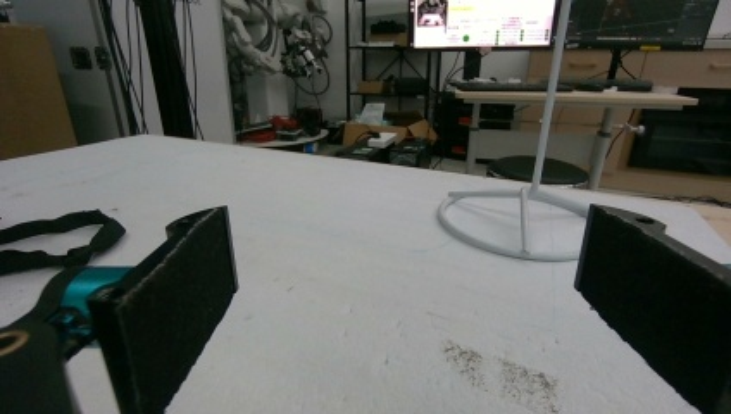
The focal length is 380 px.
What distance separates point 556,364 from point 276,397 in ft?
0.414

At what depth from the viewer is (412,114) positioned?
285.8 centimetres

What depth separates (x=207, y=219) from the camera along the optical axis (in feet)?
0.263

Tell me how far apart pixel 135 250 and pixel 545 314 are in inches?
10.88

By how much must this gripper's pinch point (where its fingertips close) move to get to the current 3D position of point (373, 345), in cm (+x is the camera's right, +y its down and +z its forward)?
(-0.4, 6.0, 7.1)

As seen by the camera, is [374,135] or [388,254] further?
[374,135]

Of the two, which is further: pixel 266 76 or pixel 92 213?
pixel 266 76

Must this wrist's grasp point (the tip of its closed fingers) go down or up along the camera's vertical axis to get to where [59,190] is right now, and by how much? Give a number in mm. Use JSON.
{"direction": "up", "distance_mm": 27}

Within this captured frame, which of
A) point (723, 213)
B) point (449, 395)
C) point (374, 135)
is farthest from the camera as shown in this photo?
point (374, 135)

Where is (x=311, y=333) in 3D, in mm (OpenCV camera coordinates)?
(-27, 64, 192)

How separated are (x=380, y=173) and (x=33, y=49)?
1862mm

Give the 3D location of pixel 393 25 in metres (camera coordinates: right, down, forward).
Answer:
(0.237, -1.446, 2.947)

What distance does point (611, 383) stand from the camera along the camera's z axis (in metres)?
0.162

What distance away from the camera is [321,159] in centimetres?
50.6

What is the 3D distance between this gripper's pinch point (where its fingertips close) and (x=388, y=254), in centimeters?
15.7

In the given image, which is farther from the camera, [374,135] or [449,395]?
[374,135]

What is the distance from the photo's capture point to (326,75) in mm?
3239

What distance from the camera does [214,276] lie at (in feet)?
0.267

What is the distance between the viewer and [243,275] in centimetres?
24.1

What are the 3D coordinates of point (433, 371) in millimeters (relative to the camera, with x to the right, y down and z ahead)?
(31, 74, 169)

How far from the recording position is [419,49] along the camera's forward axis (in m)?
1.666

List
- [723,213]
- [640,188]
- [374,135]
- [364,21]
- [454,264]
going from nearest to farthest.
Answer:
[454,264] < [723,213] < [374,135] < [640,188] < [364,21]

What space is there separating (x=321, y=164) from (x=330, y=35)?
9.911ft

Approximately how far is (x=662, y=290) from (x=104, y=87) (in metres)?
2.165

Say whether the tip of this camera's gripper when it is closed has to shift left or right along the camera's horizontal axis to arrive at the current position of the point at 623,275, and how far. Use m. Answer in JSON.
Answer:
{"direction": "right", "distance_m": 0.047}

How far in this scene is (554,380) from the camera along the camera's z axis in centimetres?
16.4

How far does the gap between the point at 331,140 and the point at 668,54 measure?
2005mm
